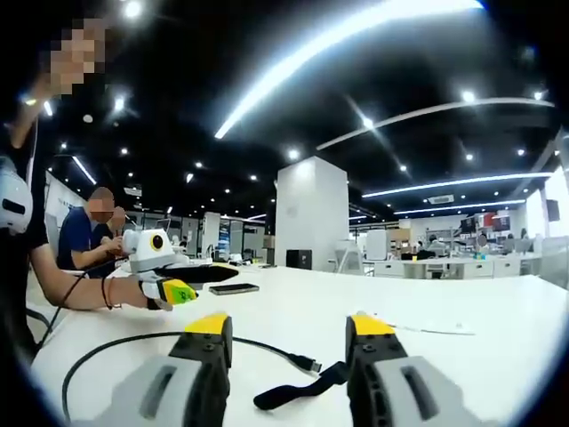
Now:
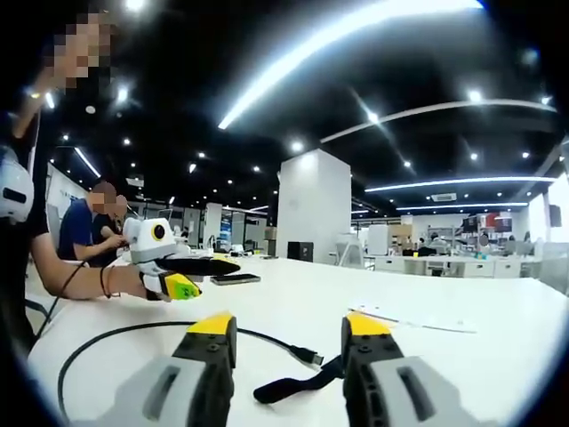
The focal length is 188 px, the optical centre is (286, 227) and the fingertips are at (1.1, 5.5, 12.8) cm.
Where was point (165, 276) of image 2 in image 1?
[163, 281]
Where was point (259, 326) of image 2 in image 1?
[258, 335]
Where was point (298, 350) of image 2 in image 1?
[296, 358]
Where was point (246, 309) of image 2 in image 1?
[245, 318]
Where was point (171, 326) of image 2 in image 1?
[171, 336]
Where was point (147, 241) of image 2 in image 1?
[146, 251]
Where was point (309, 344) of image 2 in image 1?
[307, 353]
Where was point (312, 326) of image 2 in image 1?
[312, 333]
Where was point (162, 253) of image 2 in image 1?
[161, 262]
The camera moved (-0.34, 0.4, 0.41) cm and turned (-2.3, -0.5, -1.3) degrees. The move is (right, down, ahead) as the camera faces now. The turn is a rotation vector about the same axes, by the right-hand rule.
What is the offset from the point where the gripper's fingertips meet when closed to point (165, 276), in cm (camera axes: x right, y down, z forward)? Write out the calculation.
Match in image 1: (163, 281)
Lens distortion: too large to triangulate
Depth ~ 19.7 cm
Right of the camera ~ -15.3 cm
Down from the camera ~ 6.2 cm
Offset = (right, down, depth) - fingertips = (-15.3, 6.2, 19.7) - (1.1, 5.5, 12.8) = (-16.4, 0.7, 6.9) cm
Between the fingers? no
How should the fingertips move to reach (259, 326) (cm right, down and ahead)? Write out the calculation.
Match in image 1: (258, 335)
Lens distortion: too large to triangulate
Depth ~ 27.9 cm
Right of the camera ~ -4.5 cm
Down from the camera ~ 16.4 cm
Offset = (right, down, depth) - fingertips = (-4.5, 16.4, 27.9) - (1.1, 5.5, 12.8) = (-5.6, 10.9, 15.1) cm
Between the fingers? no
